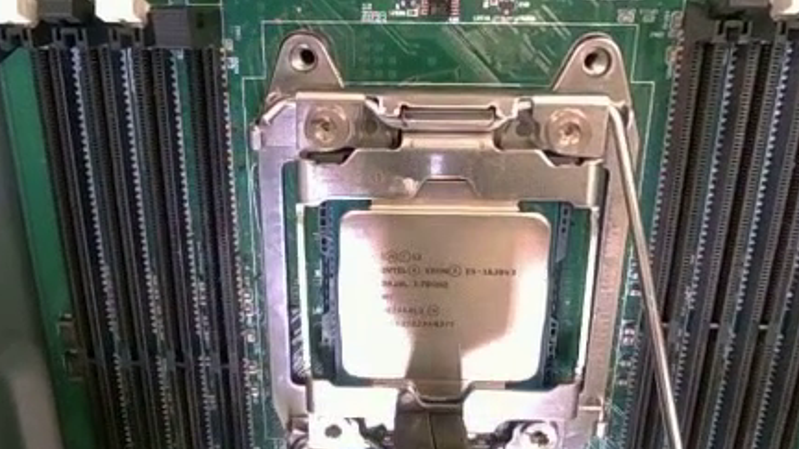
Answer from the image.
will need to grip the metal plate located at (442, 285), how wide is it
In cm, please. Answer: 4.3 cm wide.
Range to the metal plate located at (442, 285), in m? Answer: The depth is 0.150 m.
